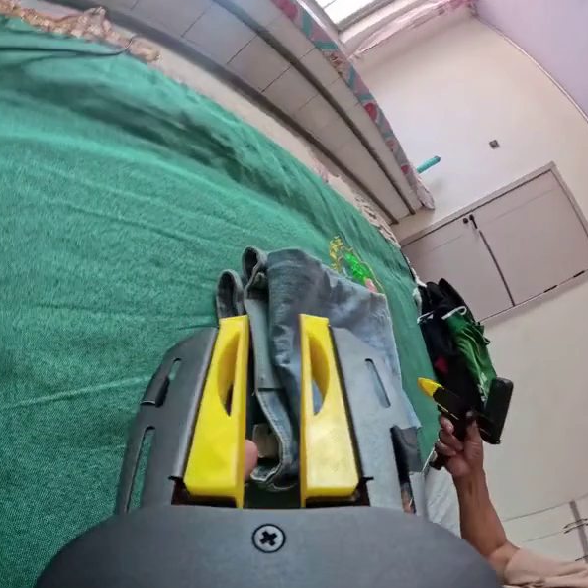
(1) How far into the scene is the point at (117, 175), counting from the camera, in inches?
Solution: Roughly 11.8 inches.
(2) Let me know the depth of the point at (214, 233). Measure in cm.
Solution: Somewhere near 39.4 centimetres.
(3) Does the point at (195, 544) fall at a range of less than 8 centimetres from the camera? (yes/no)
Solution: yes
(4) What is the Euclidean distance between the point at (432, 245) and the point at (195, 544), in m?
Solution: My estimate is 4.065 metres.
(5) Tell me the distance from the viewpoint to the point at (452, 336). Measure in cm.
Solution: The point at (452, 336) sits about 120.3 centimetres away.
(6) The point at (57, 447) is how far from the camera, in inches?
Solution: It's roughly 5.4 inches from the lens.
